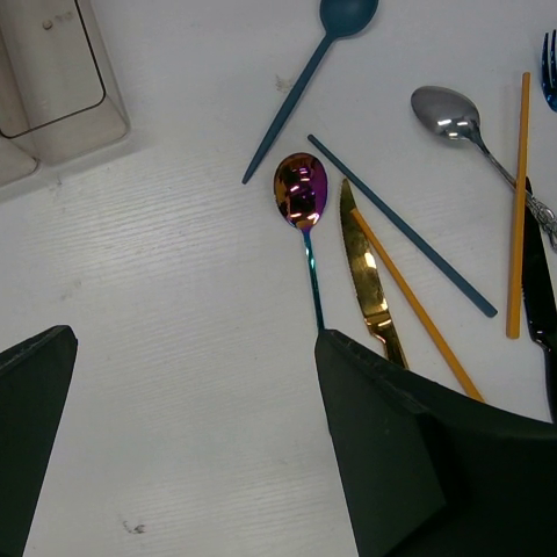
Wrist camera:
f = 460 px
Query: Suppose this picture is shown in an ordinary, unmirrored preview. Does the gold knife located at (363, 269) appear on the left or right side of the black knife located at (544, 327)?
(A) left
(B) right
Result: (A) left
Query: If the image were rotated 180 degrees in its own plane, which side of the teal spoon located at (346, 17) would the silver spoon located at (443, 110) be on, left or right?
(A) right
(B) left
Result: (B) left
